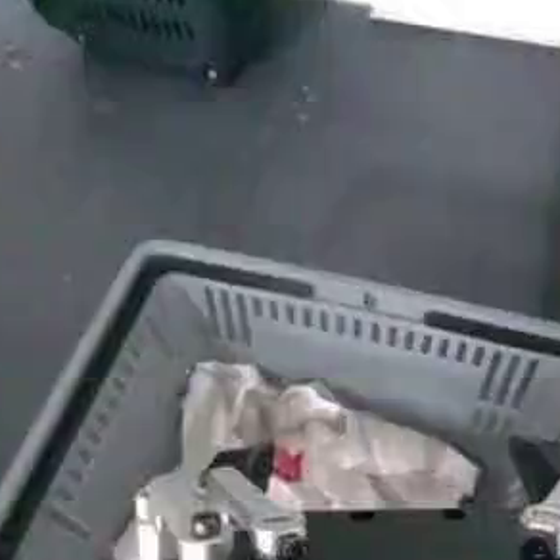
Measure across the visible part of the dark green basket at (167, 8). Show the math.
Physical size ≈ 34.7 cm
Opposite edges: (41, 15), (269, 15)
Size in the image = 269 − 41 = 228 px
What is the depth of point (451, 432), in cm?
64.2
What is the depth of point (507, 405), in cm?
58.5
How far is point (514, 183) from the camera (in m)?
0.899
